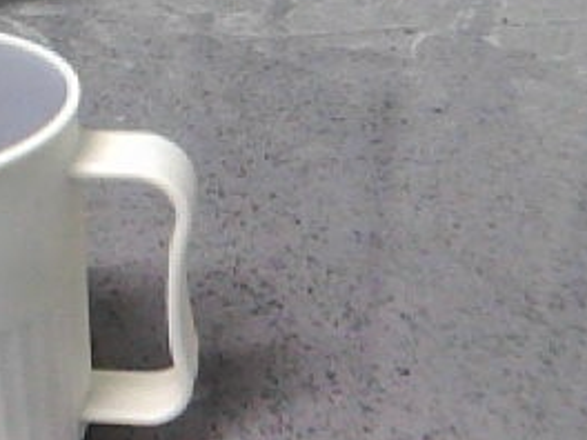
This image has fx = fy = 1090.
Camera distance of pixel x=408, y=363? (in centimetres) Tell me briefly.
The camera sees pixel x=408, y=363 at a depth of 32cm.
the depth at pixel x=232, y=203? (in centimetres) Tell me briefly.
The z-distance from the camera to pixel x=232, y=203 is 39cm.
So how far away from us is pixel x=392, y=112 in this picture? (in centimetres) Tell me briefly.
Pixel x=392, y=112 sits 46cm from the camera.
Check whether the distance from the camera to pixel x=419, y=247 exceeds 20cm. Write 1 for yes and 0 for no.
1
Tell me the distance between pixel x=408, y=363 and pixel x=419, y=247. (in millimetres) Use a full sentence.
In the real scene, pixel x=408, y=363 and pixel x=419, y=247 are separated by 62mm, point to point.
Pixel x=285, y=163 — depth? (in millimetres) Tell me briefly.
The z-distance from the camera to pixel x=285, y=163 is 420mm.
